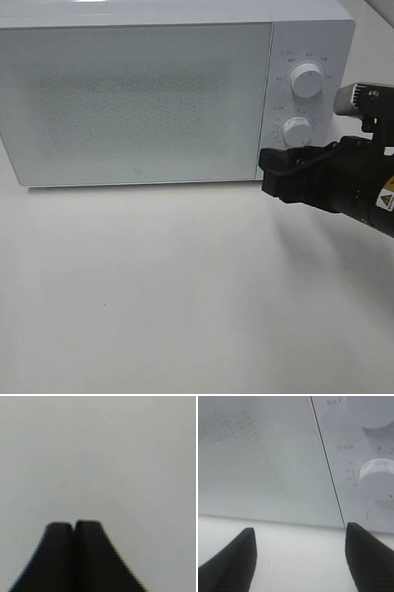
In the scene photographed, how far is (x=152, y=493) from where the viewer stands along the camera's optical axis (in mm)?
407

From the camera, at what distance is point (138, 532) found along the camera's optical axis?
389mm

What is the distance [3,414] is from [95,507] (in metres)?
0.11

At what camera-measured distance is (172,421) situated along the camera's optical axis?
44.4 centimetres

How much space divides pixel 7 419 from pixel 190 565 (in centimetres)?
17.5

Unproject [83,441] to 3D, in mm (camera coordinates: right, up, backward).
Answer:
(-10, 38, -435)

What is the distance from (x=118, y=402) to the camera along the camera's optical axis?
45.7 cm

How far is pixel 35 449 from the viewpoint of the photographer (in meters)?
0.43

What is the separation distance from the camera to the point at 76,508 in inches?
15.72

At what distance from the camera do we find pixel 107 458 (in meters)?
0.42

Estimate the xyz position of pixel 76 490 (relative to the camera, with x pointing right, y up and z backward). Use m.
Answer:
(-0.014, 0.002, -0.408)

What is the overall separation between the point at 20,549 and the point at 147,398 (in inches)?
6.26

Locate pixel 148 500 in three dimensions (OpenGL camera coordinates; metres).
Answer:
(0.034, -0.004, -0.403)

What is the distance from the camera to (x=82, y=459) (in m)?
0.42

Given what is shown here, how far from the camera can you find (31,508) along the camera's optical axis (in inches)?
15.68
